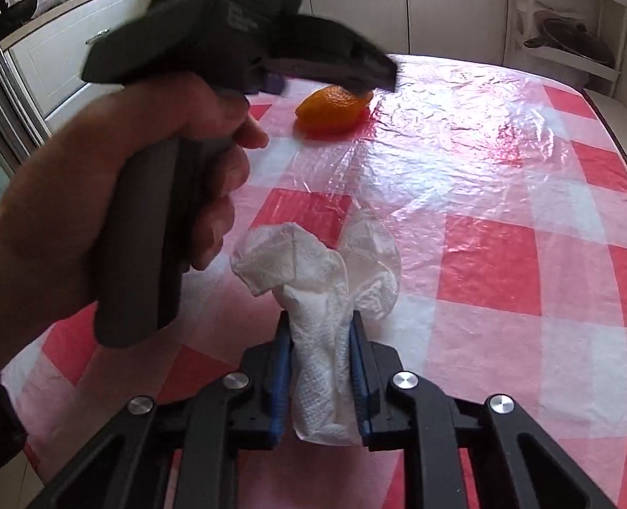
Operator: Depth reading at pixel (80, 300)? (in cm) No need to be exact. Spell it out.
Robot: ten centimetres
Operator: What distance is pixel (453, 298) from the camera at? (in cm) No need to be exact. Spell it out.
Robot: thirteen centimetres
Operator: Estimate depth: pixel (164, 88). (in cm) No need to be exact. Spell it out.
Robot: eight centimetres
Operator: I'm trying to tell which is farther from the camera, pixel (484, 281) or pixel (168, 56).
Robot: pixel (484, 281)
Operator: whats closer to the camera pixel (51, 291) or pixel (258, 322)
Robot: pixel (51, 291)
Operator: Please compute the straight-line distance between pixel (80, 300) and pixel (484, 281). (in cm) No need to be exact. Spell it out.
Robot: eighteen centimetres
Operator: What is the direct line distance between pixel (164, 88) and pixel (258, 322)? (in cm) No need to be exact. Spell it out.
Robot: eleven centimetres
